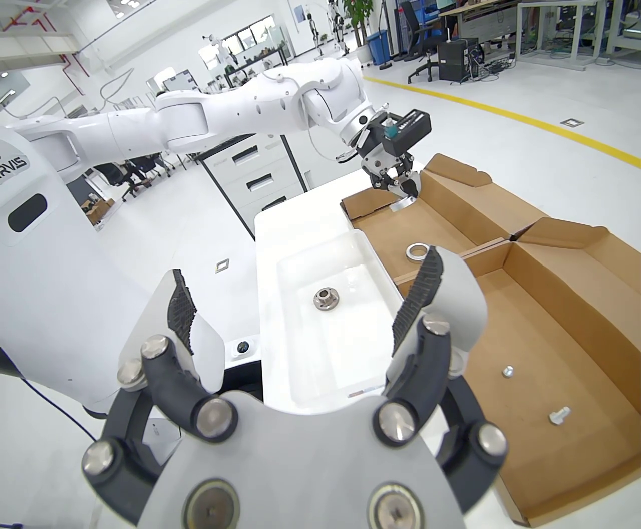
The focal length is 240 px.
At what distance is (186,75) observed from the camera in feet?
15.389

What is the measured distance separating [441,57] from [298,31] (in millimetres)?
3736

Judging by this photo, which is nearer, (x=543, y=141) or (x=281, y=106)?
(x=281, y=106)

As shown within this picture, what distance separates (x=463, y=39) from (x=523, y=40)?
3.186 feet

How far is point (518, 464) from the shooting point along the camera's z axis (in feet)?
0.839

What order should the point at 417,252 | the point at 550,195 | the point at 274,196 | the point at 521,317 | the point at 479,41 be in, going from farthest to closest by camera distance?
1. the point at 479,41
2. the point at 550,195
3. the point at 274,196
4. the point at 417,252
5. the point at 521,317

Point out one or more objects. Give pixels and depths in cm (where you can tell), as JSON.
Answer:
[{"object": "nut", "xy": [507, 371], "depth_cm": 32.1}, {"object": "bolt", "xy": [560, 416]}]

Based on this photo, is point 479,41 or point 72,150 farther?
point 479,41

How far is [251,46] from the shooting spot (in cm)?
501.4

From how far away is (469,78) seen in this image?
284.3 cm

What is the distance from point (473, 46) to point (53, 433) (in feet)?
17.704

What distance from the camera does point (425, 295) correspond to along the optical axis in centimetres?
8.4

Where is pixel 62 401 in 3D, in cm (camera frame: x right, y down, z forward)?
(-167.0, 99.5, 154.8)

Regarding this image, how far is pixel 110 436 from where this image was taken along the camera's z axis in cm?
6.0

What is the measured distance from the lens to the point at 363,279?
529mm

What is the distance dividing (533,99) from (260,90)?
2996mm

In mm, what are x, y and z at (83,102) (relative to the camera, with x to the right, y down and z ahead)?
(-5000, -3448, 5089)

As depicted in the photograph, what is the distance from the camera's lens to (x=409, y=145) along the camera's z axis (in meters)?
0.348
